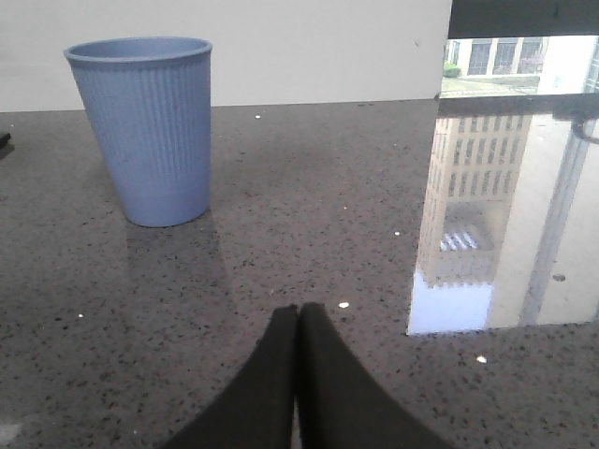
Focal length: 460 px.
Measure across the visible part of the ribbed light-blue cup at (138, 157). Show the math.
Real span ≈ 12.2 cm
Endpoints: (138, 37), (138, 224)
Apparent span = 224 - 37 = 187 px
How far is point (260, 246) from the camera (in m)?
0.278
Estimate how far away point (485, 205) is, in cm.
32.5
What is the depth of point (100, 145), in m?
0.274
